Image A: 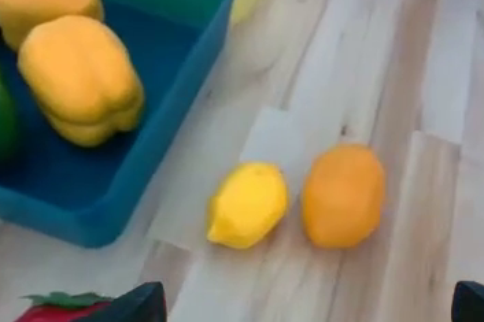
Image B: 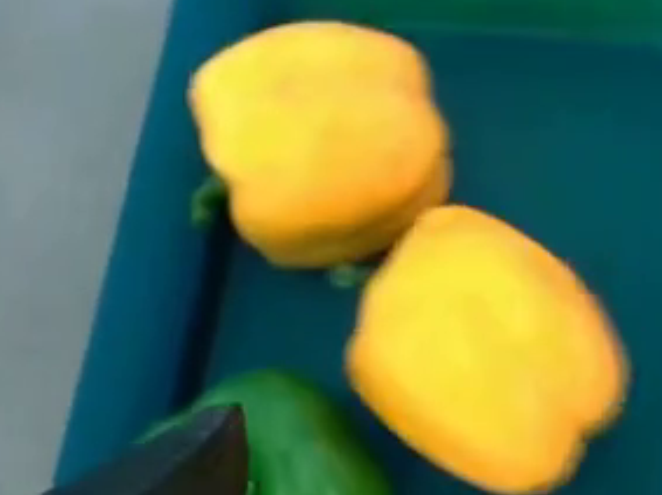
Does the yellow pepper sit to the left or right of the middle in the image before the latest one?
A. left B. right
A
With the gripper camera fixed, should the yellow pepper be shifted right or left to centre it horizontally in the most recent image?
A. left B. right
A
